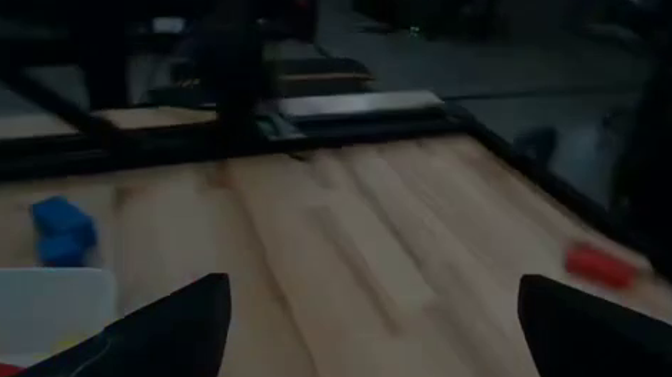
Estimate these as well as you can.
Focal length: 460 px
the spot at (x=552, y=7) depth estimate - 4904 millimeters
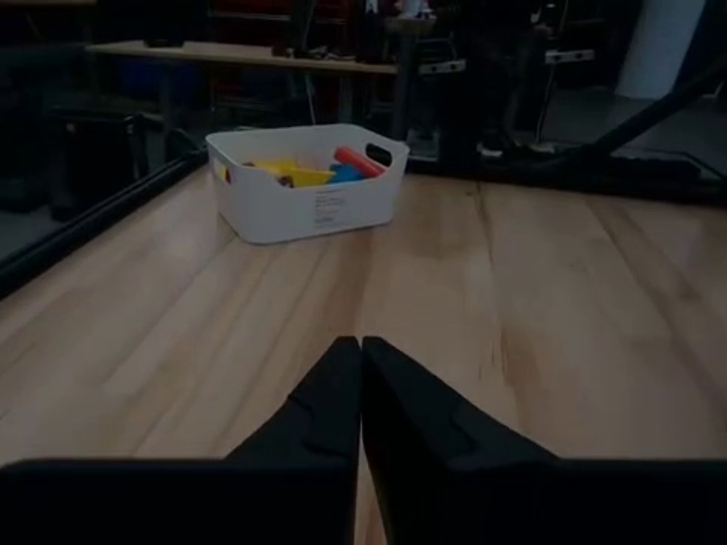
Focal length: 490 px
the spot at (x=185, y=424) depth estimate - 276 millimeters
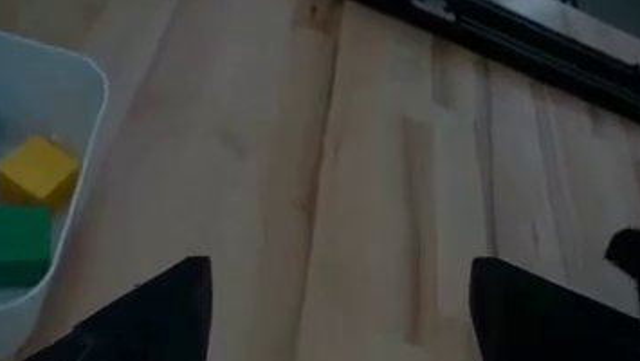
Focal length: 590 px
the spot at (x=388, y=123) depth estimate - 482 millimeters
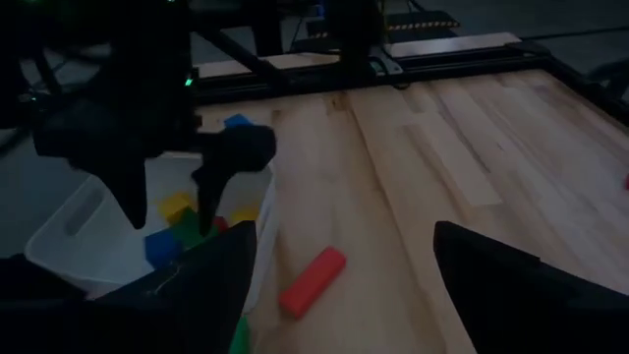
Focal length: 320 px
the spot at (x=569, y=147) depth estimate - 447 millimeters
